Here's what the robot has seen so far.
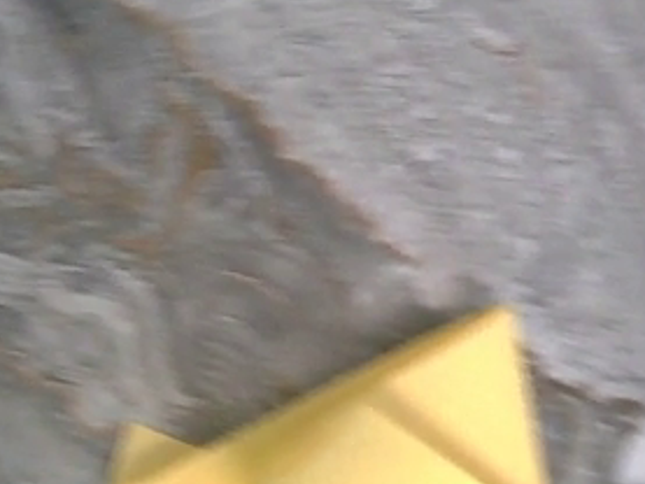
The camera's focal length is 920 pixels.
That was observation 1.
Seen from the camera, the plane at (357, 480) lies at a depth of 15.3 cm.
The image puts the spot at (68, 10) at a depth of 12.9 cm.
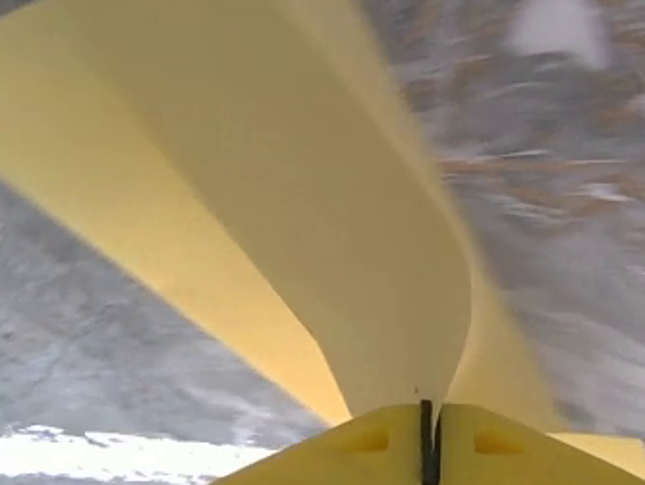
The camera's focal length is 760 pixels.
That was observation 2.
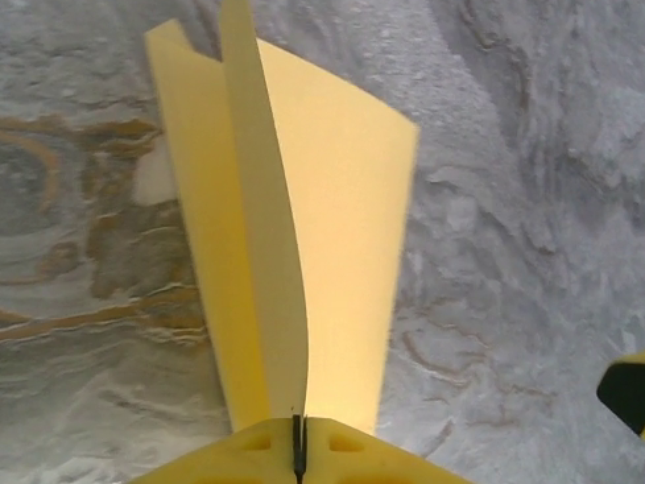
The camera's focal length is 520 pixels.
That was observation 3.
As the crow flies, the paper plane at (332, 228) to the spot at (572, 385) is 21.3 cm.
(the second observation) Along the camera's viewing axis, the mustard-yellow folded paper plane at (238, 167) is 15.0 cm out.
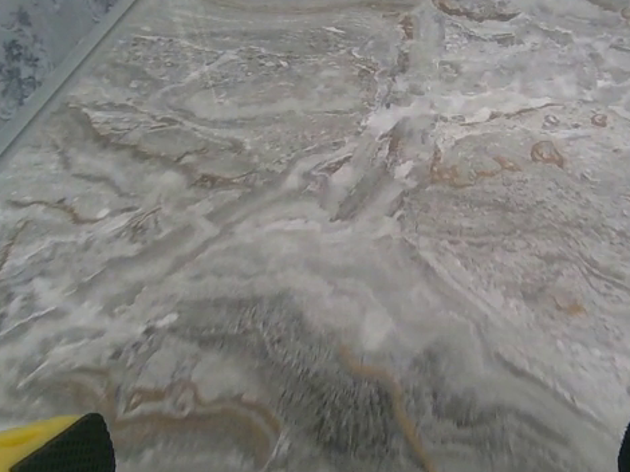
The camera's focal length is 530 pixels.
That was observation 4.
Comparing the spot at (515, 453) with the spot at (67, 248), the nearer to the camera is the spot at (515, 453).
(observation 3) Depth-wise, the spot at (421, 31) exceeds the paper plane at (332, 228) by 3.7 cm.
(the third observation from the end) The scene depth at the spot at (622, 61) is 15.2 cm.
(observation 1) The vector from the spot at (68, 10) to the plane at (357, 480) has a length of 8.7 cm.
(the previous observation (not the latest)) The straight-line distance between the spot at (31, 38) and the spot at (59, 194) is 3.3 cm.
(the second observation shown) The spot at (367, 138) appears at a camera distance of 15.1 cm.
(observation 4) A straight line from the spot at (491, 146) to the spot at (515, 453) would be 12.8 cm long.
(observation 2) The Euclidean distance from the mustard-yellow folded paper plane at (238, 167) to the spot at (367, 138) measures 2.6 cm.
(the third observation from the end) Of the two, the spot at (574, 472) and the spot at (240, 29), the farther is the spot at (240, 29).
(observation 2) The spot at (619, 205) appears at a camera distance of 15.9 cm.
